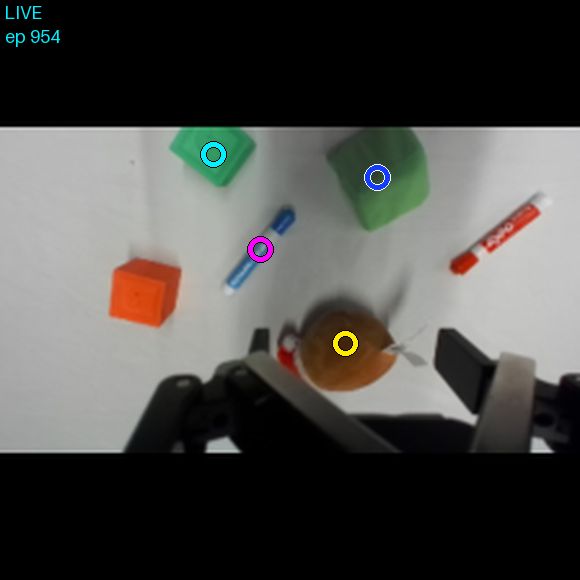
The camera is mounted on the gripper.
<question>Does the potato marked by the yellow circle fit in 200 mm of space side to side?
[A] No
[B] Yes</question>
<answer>[B] Yes</answer>
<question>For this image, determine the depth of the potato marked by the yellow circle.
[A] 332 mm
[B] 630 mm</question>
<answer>[A] 332 mm</answer>
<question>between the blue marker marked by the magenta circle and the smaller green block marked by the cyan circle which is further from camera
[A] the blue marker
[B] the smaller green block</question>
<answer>[A] the blue marker</answer>
